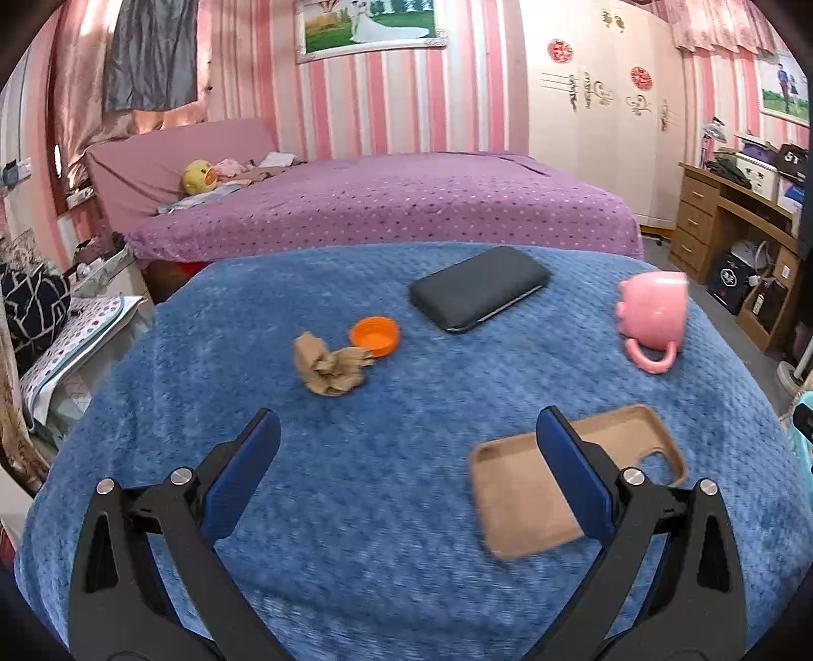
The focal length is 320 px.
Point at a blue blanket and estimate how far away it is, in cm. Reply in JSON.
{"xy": [386, 509], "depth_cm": 15.2}
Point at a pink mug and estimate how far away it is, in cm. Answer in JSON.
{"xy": [653, 318], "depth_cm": 21.5}
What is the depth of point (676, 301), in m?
0.197
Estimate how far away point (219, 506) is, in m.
0.059
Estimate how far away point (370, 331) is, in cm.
27.5
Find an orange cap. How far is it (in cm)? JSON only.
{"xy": [375, 336], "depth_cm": 27.3}
